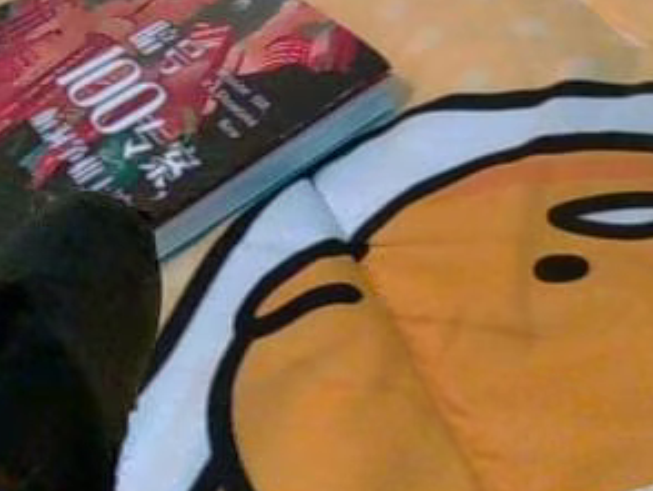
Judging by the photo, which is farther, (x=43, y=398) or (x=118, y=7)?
(x=118, y=7)

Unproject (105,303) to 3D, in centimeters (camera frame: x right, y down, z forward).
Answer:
(-2.1, 0.5, 8.9)

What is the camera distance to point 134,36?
0.301 m

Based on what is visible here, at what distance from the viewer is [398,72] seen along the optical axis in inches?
10.55

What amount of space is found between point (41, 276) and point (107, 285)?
0.033 ft

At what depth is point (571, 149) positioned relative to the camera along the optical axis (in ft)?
0.779

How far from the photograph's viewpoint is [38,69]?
299 mm

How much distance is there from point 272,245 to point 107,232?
14.2 cm

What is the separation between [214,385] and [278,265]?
0.035 m

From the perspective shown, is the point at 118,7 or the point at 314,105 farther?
the point at 118,7

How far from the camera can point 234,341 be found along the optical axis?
0.222 meters

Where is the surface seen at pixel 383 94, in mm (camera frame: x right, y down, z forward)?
(17, -44, 259)

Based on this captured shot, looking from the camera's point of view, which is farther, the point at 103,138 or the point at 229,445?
the point at 103,138

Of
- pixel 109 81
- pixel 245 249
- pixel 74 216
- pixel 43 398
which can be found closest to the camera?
pixel 43 398

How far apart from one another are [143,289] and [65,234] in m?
0.013

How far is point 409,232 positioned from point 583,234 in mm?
44

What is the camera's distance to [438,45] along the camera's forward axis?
0.273 m

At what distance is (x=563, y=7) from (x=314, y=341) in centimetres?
13.5

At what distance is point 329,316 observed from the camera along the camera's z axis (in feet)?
0.727

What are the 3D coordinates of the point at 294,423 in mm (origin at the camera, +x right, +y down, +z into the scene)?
(-7, 40, 208)

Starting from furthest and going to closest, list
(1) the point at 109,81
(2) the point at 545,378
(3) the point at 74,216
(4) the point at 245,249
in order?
(1) the point at 109,81
(4) the point at 245,249
(2) the point at 545,378
(3) the point at 74,216

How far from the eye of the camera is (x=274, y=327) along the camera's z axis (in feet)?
0.729

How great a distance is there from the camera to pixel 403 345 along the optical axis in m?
0.214
